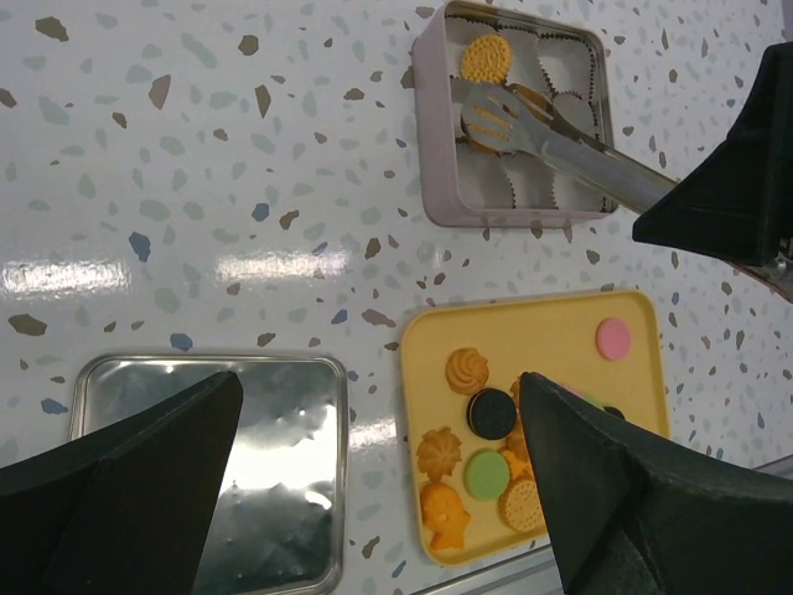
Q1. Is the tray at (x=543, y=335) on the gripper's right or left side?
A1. Right.

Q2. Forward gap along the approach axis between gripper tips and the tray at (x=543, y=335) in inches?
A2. 8.3in.

